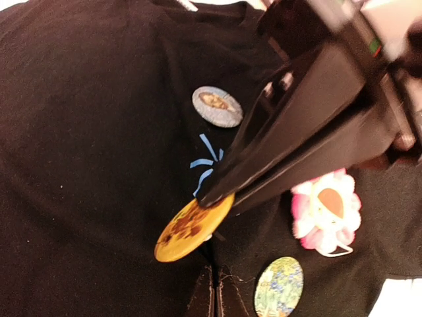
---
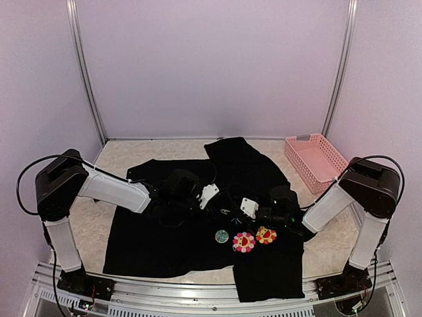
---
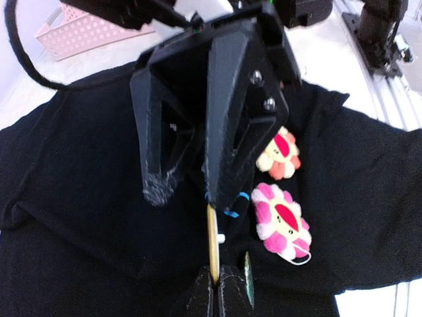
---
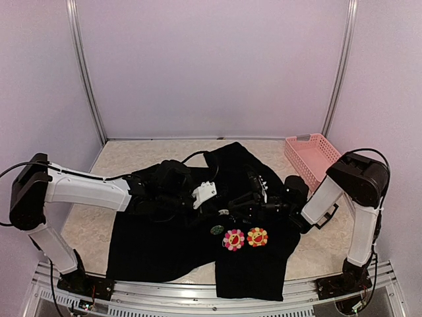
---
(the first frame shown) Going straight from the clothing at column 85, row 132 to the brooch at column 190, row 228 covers 12.0 cm.
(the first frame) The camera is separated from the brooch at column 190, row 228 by 9.1 cm.
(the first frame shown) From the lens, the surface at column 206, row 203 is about 8.8 cm away.
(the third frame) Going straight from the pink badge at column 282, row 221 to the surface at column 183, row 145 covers 9.8 cm.
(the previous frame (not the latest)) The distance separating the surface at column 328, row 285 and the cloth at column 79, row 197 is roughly 27.5 cm.
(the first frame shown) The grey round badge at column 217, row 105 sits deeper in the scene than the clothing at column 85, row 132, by 2.8 cm.
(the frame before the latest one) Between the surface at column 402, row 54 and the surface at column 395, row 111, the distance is 17.4 cm.
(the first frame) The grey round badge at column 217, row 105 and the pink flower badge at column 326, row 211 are 11.7 cm apart.
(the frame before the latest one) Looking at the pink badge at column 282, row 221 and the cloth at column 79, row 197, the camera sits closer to the pink badge.
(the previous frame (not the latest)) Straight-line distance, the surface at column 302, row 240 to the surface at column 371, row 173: 11.9 cm.
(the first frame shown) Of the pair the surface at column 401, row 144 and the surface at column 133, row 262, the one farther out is the surface at column 133, row 262.
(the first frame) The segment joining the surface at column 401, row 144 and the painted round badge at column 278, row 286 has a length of 11.2 cm.
